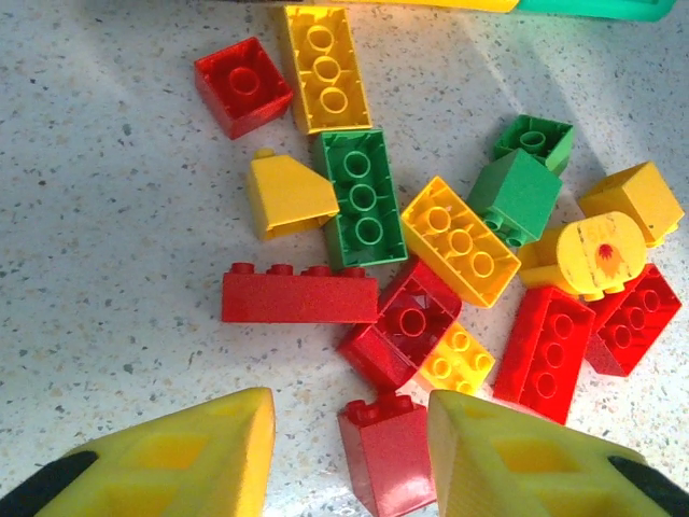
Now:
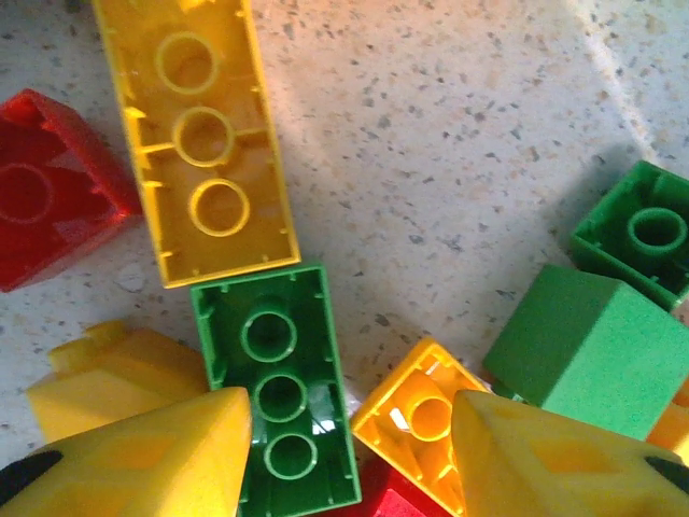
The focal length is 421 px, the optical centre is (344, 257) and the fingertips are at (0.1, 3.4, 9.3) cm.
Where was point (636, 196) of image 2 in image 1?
[521, 128]
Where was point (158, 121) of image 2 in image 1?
[307, 61]
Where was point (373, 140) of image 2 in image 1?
[391, 97]
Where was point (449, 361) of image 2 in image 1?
[445, 186]
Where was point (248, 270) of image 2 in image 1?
[348, 128]
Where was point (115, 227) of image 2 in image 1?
[286, 103]
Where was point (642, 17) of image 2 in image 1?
[510, 58]
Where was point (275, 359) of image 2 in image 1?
[360, 176]
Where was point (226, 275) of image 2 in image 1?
[338, 128]
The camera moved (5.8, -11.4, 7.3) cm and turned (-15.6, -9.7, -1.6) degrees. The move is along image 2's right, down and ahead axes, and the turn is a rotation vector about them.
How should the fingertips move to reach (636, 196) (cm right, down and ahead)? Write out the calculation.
In image 1: (521, 128)
Lens distortion: small
Without the rotation = (521, 128) rotated by (15.6, 9.7, 1.6) degrees = (653, -27)
Parallax in y = -27 − 196 = -223 px
Pixels from centre = -27 − 257 = -284 px
Depth = (focal length × move down − pixels from centre × move ahead) / parallax = (421 × (-11.4) − (-284) × 7.3) / (-223) = (-4799.4 − (-2073.2)) / (-223) = -2726.2 / (-223) = 12.2 cm
Right of the camera = (x − centre x) × depth / focal length = (636 − 344) × 12.2 / 421 = 8.5 cm
Down from the camera = (y − centre y) × depth / focal length = (196 − 257) × 12.2 / 421 = -1.8 cm
Offset = (right, down, depth) − fingertips = (8.5, -1.8, 12.2) − (0.1, 3.4, 9.3) = (8.4, -5.2, 2.9) cm
Is that point where the fingertips would close? no
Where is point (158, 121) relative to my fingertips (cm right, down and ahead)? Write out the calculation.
In image 1: (307, 61)
Lens distortion: small
Without the rotation = (307, 61) rotated by (15.6, 9.7, 1.6) degrees = (387, -104)
Parallax in x = 387 − 158 = 229 px
Pixels from centre = 387 − 344 = 43 px
Depth = (focal length × move right − pixels from centre × move ahead) / parallax = (421 × 5.8 − 43 × 7.3) / 229 = (2441.8 − 313.9) / 229 = 2127.9 / 229 = 9.3 cm
Right of the camera = (x − centre x) × depth / focal length = (158 − 344) × 9.3 / 421 = -4.1 cm
Down from the camera = (y − centre y) × depth / focal length = (121 − 257) × 9.3 / 421 = -3.0 cm
Offset = (right, down, depth) − fingertips = (-4.1, -3.0, 9.3) − (0.1, 3.4, 9.3) = (-4.2, -6.4, 0.0) cm
Is that point where the fingertips would close? no
